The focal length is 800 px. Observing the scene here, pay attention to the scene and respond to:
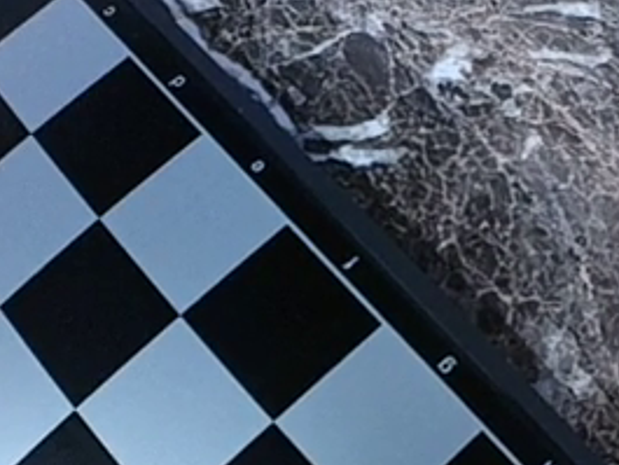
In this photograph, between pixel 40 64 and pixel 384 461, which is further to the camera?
pixel 40 64

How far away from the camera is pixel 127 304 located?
0.178 meters

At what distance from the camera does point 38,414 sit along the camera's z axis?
0.170m

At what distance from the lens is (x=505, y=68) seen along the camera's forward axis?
214mm

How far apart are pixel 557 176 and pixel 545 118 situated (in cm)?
1.7

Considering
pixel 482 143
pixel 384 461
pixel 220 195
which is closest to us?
pixel 384 461

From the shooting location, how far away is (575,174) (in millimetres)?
202

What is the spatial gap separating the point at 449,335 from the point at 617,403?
0.049 metres

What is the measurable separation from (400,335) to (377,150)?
2.18 inches

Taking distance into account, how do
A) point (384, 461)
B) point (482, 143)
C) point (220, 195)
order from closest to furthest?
1. point (384, 461)
2. point (220, 195)
3. point (482, 143)

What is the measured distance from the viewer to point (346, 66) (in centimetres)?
21.6

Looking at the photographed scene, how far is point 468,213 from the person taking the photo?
7.85 inches

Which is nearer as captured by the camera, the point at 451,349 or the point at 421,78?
the point at 451,349

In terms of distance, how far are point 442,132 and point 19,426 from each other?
12.7cm

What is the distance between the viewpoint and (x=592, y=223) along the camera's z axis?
197 mm

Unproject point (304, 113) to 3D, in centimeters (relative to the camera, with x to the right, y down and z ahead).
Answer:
(-0.1, -3.1, 21.1)

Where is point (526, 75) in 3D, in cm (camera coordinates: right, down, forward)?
(5.9, -4.4, 21.3)

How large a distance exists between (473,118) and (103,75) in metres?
0.096

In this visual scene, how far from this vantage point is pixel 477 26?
0.717 ft

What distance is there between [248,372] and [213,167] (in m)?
0.050

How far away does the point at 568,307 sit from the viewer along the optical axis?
190mm

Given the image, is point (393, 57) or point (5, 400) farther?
point (393, 57)

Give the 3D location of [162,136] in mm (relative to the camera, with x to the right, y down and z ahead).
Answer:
(-36, -23, 192)
